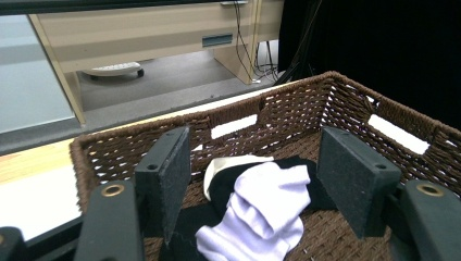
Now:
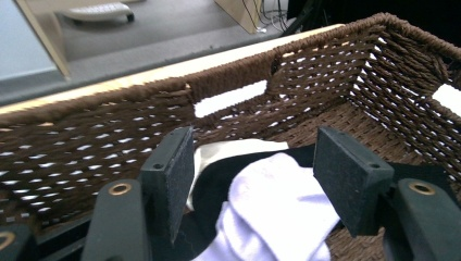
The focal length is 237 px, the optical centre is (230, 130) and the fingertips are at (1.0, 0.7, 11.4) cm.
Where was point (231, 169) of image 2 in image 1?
[234, 173]
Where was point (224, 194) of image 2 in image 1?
[231, 188]
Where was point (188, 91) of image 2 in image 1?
[208, 120]
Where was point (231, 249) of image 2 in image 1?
[236, 216]
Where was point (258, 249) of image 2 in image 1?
[254, 215]
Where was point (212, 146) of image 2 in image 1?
[221, 159]
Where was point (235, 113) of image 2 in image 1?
[236, 136]
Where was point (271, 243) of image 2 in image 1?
[262, 210]
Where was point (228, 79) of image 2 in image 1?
[232, 113]
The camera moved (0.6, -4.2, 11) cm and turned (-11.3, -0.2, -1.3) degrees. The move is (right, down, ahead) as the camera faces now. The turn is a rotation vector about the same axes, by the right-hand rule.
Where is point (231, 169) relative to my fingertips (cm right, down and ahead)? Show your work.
In image 1: (234, 173)
Lens distortion: small
Without the rotation = (234, 173) rotated by (11.3, 0.2, 1.3) degrees = (234, 126)
Disparity in y = 126 - 169 = -43 px
Pixels from centre = 126 - 130 = -4 px
Depth = (focal length * move down - pixels from centre * move ahead) / disparity = (237 * (-4.2) - (-4) * 11) / (-43) = (-995.4 - (-44)) / (-43) = -951.4 / (-43) = 22.1 cm
Right of the camera = (x - centre x) * depth / focal length = (231 - 230) * 22.1 / 237 = 0.1 cm
Down from the camera = (y - centre y) * depth / focal length = (169 - 130) * 22.1 / 237 = 3.6 cm
From the fingertips = (right, down, depth) - fingertips = (0.1, 3.6, 22.1) - (1.0, 0.7, 11.4) = (-0.9, 2.9, 10.7) cm
Between the fingers? no
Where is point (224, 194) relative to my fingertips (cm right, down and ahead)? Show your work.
In image 1: (231, 188)
Lens distortion: small
Without the rotation = (231, 188) rotated by (11.3, 0.2, 1.3) degrees = (231, 140)
Disparity in y = 140 - 194 = -54 px
Pixels from centre = 140 - 130 = 10 px
Depth = (focal length * move down - pixels from centre * move ahead) / disparity = (237 * (-4.2) - 10 * 11) / (-54) = (-995.4 - 110) / (-54) = -1105.4 / (-54) = 20.5 cm
Right of the camera = (x - centre x) * depth / focal length = (224 - 230) * 20.5 / 237 = -0.5 cm
Down from the camera = (y - centre y) * depth / focal length = (194 - 130) * 20.5 / 237 = 5.5 cm
From the fingertips = (right, down, depth) - fingertips = (-0.5, 5.5, 20.5) - (1.0, 0.7, 11.4) = (-1.5, 4.8, 9.1) cm
Between the fingers? no
